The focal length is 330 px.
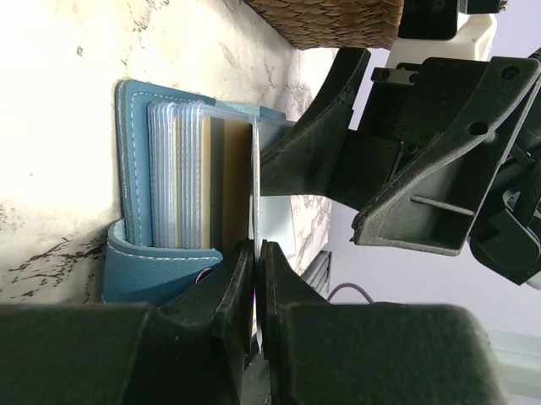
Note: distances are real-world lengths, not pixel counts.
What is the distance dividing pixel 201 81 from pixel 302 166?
8.2 centimetres

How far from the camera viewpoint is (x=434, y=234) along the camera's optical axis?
6.84 inches

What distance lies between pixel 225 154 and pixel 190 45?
0.048m

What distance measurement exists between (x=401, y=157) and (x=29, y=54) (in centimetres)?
18.6

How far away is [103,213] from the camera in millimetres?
97

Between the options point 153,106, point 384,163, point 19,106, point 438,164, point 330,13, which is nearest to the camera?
point 19,106

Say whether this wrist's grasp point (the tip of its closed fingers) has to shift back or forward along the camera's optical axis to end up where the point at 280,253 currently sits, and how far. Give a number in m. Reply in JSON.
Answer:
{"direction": "back", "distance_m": 0.024}

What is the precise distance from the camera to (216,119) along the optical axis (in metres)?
0.112

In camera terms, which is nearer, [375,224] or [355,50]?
[375,224]

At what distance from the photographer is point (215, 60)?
0.485ft

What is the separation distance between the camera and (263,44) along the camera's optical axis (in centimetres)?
20.2

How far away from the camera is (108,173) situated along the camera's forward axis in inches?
3.82

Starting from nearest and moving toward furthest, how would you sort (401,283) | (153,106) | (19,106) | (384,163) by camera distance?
(19,106)
(153,106)
(384,163)
(401,283)

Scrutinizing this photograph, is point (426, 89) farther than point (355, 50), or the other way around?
point (355, 50)

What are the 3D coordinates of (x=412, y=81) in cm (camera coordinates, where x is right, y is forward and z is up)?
(8.7, 20.5, 7.8)

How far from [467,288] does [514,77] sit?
60.9 cm

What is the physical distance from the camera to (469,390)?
2.9 cm

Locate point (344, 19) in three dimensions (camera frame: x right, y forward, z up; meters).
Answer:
(0.041, 0.190, 0.108)

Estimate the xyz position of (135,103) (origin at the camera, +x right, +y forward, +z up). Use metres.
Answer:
(-0.041, 0.099, 0.031)

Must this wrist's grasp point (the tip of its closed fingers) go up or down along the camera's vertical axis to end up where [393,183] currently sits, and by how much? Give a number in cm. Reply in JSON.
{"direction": "up", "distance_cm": 2.9}

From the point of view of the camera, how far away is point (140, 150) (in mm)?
102

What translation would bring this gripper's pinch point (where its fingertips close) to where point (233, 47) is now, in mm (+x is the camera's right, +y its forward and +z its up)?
(-13, 15, 98)

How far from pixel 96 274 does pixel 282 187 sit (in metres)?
0.117

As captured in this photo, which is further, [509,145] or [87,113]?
[509,145]

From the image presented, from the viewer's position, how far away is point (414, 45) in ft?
0.698

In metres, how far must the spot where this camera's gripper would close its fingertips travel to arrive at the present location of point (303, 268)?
0.309

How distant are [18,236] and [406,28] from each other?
23.4 cm
